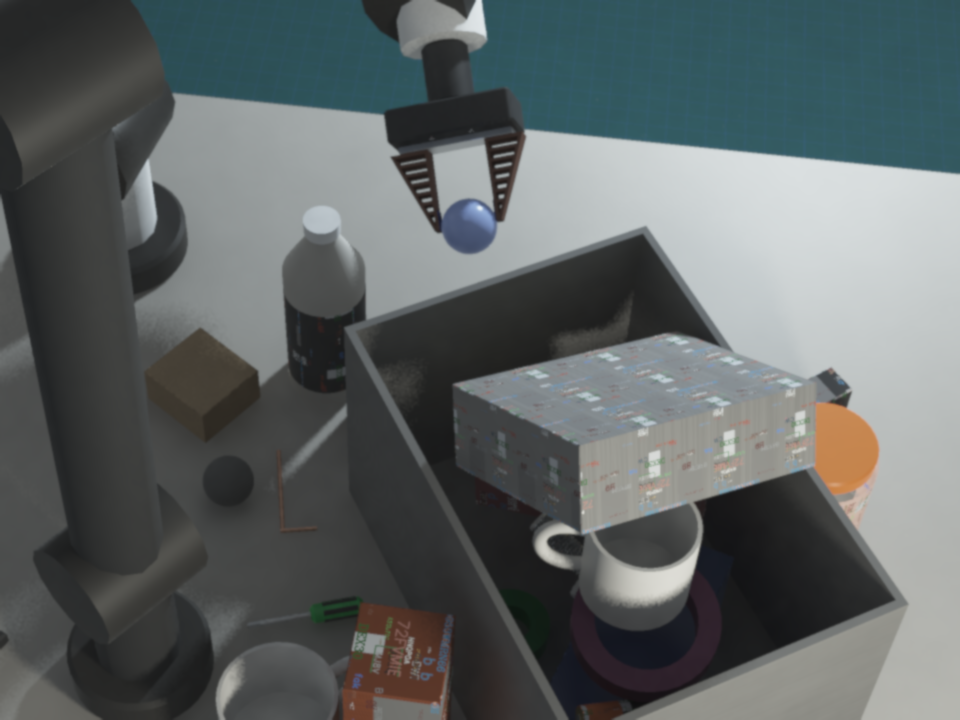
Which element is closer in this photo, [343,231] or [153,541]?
[153,541]

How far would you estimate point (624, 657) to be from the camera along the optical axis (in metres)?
1.436

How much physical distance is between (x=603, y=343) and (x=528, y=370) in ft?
0.723

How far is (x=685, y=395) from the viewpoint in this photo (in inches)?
52.51

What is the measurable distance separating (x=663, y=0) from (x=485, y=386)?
209.6 centimetres

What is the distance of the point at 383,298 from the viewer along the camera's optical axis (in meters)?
1.749

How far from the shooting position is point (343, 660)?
4.728ft

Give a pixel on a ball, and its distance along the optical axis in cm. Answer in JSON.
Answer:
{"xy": [228, 481], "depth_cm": 157.2}

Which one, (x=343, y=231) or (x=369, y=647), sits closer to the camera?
(x=369, y=647)

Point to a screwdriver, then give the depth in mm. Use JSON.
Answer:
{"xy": [320, 612], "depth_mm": 1527}

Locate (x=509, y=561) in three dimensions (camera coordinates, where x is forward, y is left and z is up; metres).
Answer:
(1.577, -0.024, -0.166)

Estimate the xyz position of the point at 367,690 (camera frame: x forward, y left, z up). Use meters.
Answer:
(1.302, 0.077, -0.225)

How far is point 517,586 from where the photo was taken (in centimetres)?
156.2

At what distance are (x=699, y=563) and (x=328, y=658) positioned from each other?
0.995ft

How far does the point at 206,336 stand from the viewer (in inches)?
65.47

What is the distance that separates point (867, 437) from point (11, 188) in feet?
2.572

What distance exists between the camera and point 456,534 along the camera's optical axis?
4.381ft

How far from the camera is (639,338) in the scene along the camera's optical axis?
1592 millimetres

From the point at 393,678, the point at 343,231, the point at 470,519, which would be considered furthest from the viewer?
the point at 343,231
